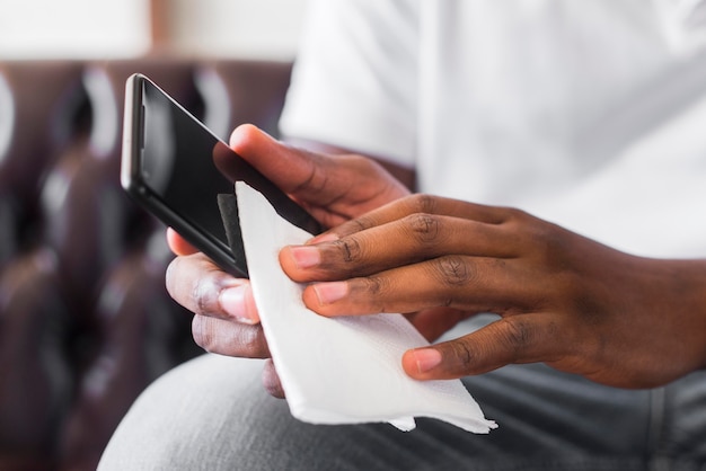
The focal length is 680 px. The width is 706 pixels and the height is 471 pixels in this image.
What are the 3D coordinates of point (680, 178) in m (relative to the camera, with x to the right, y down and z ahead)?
(0.28, -0.05, 0.58)

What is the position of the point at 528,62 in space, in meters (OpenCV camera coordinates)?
(0.16, -0.16, 0.64)

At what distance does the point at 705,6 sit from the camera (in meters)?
0.56

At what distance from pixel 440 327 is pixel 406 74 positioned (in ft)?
0.99

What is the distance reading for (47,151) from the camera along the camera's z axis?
0.77 meters

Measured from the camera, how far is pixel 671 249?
564mm

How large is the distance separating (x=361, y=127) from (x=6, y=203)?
1.36ft

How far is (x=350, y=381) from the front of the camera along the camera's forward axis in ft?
0.99

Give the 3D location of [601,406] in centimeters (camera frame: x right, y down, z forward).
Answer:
(19, 13, 52)

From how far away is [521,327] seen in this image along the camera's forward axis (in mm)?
356

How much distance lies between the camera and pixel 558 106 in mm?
630

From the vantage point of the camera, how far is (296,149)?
17.0 inches

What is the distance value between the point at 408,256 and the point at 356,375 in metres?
0.07

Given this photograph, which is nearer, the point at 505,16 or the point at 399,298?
the point at 399,298

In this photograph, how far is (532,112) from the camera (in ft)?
2.10

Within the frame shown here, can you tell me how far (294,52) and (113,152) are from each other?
373 mm

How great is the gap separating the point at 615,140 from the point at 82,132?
0.57 metres

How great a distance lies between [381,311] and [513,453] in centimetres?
22

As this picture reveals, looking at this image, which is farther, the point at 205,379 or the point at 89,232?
the point at 89,232

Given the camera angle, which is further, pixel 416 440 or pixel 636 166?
pixel 636 166

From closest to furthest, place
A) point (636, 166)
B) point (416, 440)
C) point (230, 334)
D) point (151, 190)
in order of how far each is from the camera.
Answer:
point (151, 190)
point (230, 334)
point (416, 440)
point (636, 166)

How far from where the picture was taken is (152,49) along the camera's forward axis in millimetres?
1001

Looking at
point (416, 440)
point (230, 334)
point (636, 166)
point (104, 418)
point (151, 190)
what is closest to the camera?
point (151, 190)
